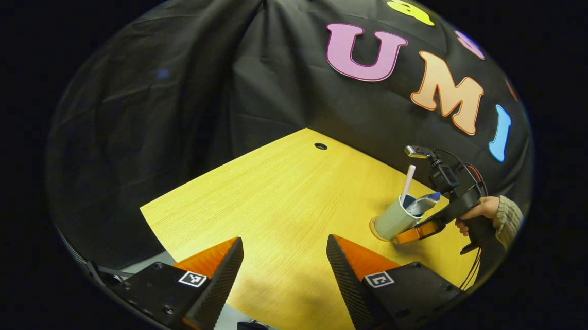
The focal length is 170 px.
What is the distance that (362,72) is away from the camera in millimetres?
513

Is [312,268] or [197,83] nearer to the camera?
[312,268]

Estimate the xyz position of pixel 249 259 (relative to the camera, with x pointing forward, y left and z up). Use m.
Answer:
(0.234, 0.076, -0.186)

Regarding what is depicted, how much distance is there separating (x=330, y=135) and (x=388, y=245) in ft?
1.875

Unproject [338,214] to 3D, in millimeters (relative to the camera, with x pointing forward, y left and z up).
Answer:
(381, -110, -137)

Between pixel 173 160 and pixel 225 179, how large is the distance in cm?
39.0

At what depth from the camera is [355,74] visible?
1.745 ft

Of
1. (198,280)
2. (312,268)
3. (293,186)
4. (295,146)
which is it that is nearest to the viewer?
(198,280)

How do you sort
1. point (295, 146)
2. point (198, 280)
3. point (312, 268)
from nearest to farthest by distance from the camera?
1. point (198, 280)
2. point (312, 268)
3. point (295, 146)

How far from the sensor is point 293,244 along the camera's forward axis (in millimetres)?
284

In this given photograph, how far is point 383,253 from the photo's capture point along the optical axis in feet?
0.968

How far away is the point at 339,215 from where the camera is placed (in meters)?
0.379

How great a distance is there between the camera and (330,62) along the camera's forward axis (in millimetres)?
542

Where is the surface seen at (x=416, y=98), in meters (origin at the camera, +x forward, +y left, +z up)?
(0.458, -0.475, 0.297)

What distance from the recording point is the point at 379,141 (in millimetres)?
634

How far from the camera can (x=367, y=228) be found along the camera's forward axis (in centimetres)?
35.7

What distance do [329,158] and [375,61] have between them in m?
0.488

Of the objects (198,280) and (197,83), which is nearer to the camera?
(198,280)

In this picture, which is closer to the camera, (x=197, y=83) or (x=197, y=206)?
(x=197, y=206)

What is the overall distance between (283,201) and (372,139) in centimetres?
50.5

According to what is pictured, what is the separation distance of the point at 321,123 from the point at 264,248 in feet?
2.066

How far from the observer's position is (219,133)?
0.771 meters

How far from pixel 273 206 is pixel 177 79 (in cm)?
62.9
